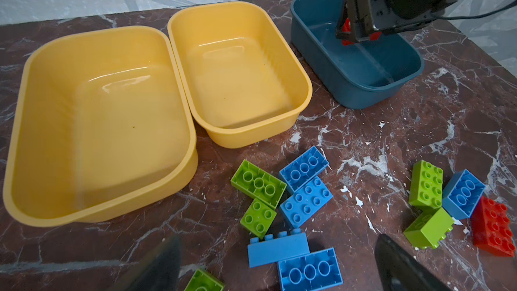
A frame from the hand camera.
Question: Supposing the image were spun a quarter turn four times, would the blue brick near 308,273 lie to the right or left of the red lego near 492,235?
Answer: left

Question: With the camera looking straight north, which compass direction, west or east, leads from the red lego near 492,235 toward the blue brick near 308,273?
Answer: west

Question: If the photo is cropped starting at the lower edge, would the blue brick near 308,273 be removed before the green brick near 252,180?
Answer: yes

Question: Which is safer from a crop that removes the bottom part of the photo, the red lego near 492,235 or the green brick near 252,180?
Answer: the green brick

